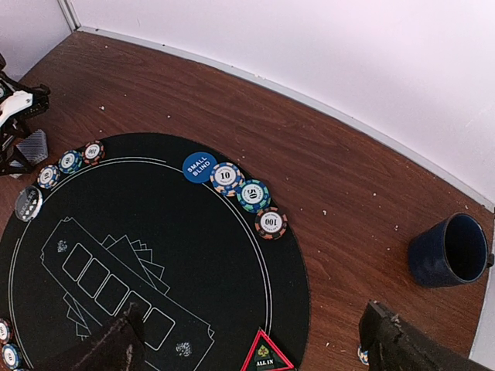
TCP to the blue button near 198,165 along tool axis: 0.274 m.
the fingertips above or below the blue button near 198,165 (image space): Below.
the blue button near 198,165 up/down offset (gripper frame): Down by 0.034 m.
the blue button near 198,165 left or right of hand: Left.
